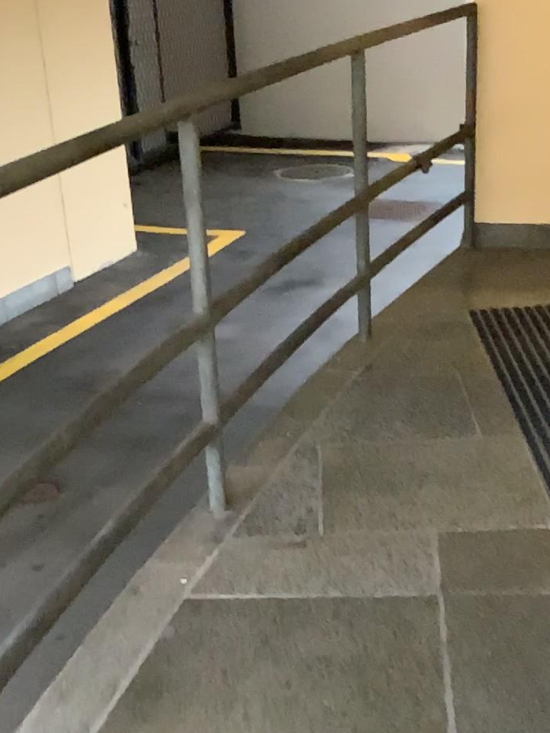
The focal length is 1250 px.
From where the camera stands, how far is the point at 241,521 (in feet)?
9.42

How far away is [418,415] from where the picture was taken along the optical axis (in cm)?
346

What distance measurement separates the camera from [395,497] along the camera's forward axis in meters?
2.94

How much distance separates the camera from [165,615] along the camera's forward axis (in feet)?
8.12

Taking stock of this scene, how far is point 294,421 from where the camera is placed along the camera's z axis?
136 inches

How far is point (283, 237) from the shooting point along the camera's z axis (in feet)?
11.2

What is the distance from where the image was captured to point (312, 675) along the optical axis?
2.23m

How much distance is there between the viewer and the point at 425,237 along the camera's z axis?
4608mm
